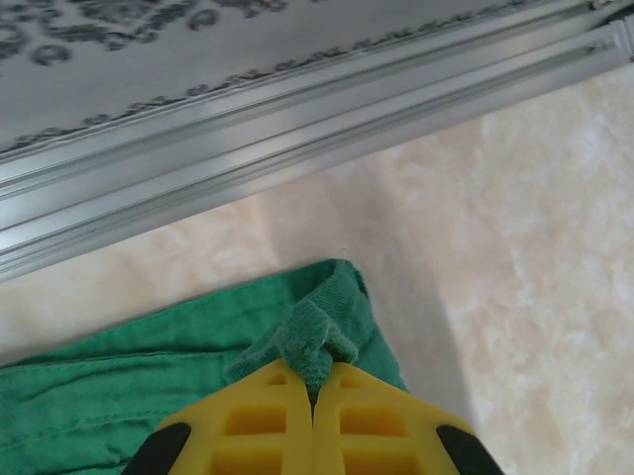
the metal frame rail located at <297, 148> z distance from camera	225 millimeters
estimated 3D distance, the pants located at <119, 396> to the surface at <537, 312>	264 millimeters
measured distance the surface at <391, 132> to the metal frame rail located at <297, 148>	61 millimeters
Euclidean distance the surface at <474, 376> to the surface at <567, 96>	211 millimeters
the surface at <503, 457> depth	258 millimeters
